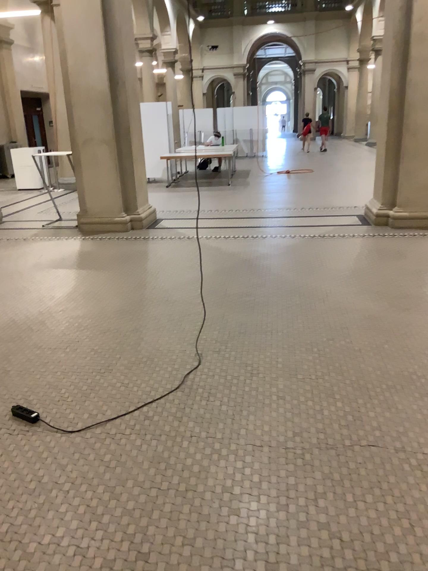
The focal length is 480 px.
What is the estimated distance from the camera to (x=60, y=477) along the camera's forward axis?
84.2 inches

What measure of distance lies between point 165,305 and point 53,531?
7.51 feet

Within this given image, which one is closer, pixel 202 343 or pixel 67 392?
pixel 67 392

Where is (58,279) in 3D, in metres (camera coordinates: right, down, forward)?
(-1.57, 0.00, 4.83)

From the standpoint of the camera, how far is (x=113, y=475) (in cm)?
214

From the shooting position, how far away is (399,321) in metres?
3.54

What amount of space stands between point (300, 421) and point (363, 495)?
54cm

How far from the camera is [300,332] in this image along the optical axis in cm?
344

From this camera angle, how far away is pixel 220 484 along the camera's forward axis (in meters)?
2.06

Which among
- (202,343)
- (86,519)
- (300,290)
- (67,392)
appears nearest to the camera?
(86,519)

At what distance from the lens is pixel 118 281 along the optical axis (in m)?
4.68

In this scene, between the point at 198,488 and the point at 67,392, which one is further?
the point at 67,392

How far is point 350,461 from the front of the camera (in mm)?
2158

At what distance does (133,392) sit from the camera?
2775 mm

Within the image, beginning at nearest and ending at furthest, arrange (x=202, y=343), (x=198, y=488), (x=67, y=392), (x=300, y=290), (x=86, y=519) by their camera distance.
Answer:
1. (x=86, y=519)
2. (x=198, y=488)
3. (x=67, y=392)
4. (x=202, y=343)
5. (x=300, y=290)

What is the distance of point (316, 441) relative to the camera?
90.5 inches

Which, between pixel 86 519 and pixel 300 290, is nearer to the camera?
pixel 86 519

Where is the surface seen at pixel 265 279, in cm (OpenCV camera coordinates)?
(50, 0, 457)

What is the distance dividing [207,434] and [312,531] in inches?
28.4

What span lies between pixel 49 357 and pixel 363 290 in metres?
2.64

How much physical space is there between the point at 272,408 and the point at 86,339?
5.10 feet

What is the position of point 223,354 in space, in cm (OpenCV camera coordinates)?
(7, 50, 317)

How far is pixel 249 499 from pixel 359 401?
932mm
